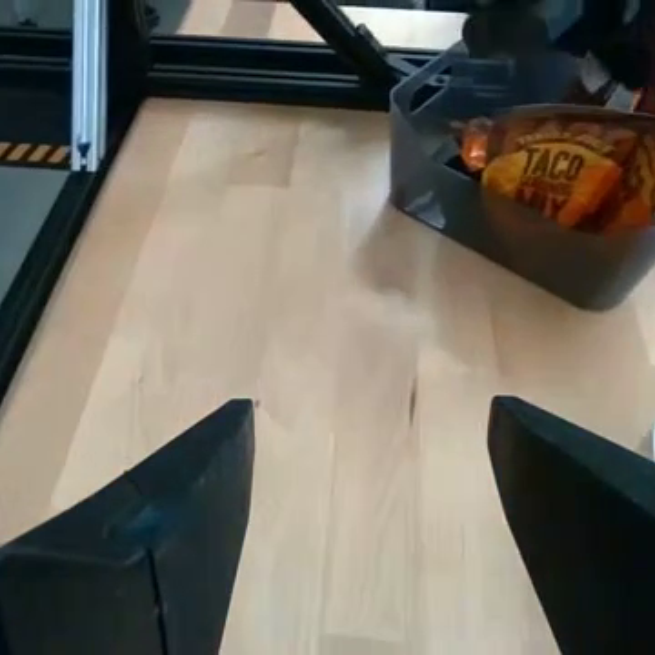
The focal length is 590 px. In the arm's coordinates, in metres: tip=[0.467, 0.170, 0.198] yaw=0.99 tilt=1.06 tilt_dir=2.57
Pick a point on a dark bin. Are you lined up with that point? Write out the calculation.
Dark bin: pixel (590, 266)
Going straight down, the gripper lands: below the image
Error right in the image ≈ 0.154 m
Error up in the image ≈ 0.203 m
Image right, in the arm's axes = (cos(yaw), sin(yaw)) = (cos(0.99), sin(0.99)) = (0.549, 0.836)
Image up, in the arm's axes = (-sin(yaw), cos(yaw)) = (-0.836, 0.549)
Move = error right × image right + error up × image up = 0.154 × (0.549, 0.836) + 0.203 × (-0.836, 0.549) = (-0.085, 0.240) m
Target = tip + move = (0.467, 0.170) + (-0.085, 0.240) = (0.382, 0.410) m
Length of the move = √((-0.085)² + 0.240²) = 0.255 m
Lined up (within 0.02 m)? 0.255 ≥ 0.02, so no
